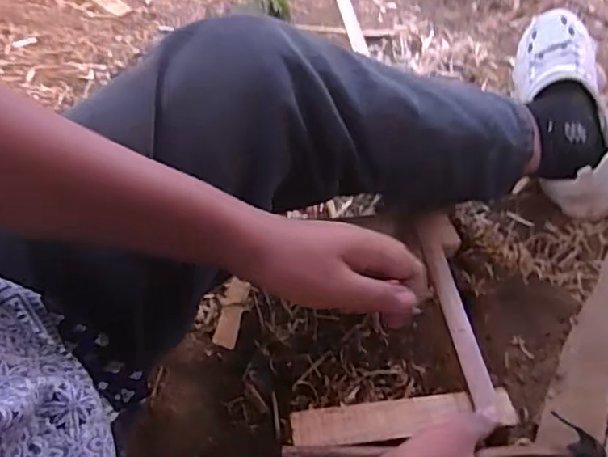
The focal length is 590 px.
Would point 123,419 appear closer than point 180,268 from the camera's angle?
Yes

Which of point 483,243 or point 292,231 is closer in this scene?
point 292,231

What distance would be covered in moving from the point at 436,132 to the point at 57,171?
1.159 feet

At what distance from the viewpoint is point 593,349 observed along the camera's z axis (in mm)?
612

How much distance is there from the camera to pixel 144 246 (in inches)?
14.85

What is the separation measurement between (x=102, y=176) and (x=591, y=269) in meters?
0.587

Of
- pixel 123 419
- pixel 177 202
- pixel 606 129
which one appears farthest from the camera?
pixel 606 129

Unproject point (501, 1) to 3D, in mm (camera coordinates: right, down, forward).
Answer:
(415, -476, 1219)

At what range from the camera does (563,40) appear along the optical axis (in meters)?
0.774

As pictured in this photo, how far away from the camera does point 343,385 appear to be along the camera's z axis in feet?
1.974

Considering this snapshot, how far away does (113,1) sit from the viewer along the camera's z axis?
102.6 cm

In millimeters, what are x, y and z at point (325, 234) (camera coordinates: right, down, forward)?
(15, 4, 398)

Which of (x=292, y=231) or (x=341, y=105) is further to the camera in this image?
(x=341, y=105)

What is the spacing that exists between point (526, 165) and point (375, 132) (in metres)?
0.203

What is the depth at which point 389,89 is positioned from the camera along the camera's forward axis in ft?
1.796

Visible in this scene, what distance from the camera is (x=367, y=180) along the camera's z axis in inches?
23.05

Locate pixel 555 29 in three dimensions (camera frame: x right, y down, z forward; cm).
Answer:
(34.1, -26.9, 78.8)

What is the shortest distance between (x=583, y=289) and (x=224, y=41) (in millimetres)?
497

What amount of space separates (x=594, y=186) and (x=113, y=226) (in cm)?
55.7

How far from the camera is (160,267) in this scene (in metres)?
0.536

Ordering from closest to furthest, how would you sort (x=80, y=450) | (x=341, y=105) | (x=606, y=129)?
1. (x=80, y=450)
2. (x=341, y=105)
3. (x=606, y=129)

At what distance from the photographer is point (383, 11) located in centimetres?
127.2

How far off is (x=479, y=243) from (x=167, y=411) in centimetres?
40.6
